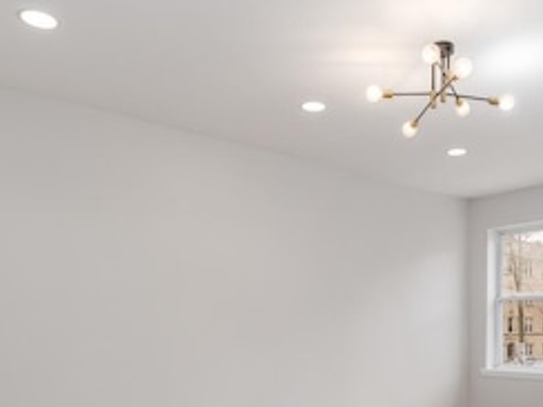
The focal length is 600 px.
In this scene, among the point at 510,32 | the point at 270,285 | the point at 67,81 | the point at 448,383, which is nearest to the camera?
the point at 510,32

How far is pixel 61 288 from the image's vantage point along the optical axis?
4195 millimetres

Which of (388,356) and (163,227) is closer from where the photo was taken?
(163,227)

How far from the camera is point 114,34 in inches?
137

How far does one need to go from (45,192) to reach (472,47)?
2867 mm

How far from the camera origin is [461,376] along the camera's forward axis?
6417 millimetres

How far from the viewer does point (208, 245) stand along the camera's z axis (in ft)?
16.1

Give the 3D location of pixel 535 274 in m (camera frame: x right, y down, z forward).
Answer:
(2.90, 0.78, 6.24)

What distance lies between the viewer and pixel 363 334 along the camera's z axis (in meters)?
5.71

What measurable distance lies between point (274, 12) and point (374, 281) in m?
3.42

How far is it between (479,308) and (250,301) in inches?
118

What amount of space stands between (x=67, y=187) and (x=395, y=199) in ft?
10.9

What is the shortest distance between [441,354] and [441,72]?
3757 mm

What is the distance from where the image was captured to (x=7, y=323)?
3969 millimetres

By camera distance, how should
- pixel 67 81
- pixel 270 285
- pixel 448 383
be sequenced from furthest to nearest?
1. pixel 448 383
2. pixel 270 285
3. pixel 67 81

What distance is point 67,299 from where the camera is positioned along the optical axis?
421cm

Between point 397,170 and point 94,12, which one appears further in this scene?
point 397,170

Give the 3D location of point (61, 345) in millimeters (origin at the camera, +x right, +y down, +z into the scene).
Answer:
(-1406, 991, 4115)

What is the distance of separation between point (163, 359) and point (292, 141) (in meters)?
2.05

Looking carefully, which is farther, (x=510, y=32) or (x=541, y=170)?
(x=541, y=170)

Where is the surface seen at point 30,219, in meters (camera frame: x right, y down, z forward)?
(-1.56, 0.14, 4.18)

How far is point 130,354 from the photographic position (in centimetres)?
437

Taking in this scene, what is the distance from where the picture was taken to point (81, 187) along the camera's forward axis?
4422mm
